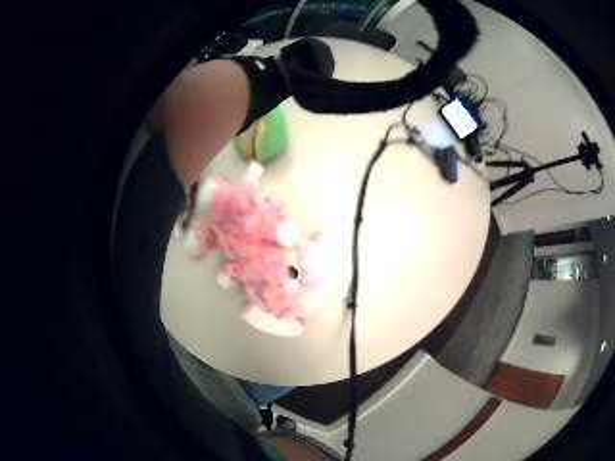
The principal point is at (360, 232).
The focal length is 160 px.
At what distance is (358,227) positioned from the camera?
222mm

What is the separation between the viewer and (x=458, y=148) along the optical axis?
37.5cm

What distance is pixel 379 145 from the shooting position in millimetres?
266
